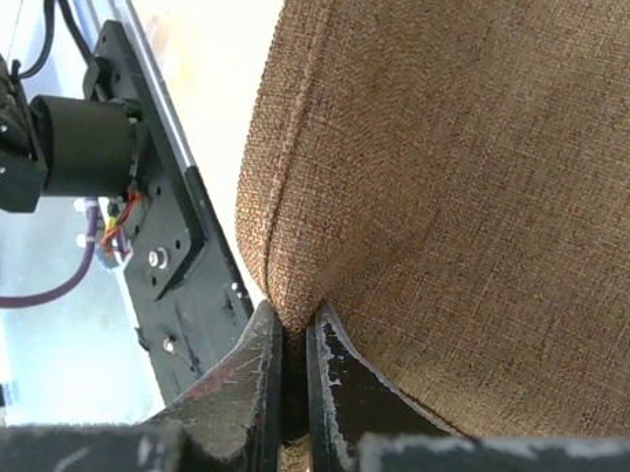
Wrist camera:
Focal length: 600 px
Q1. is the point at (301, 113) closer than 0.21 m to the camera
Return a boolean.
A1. true

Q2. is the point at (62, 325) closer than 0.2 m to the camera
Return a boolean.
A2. false

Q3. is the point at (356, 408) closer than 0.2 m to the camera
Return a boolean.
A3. true

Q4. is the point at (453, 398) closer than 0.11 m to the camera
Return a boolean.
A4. false

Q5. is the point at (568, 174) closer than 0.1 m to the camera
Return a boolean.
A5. false

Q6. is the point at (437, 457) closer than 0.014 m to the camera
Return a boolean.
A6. false

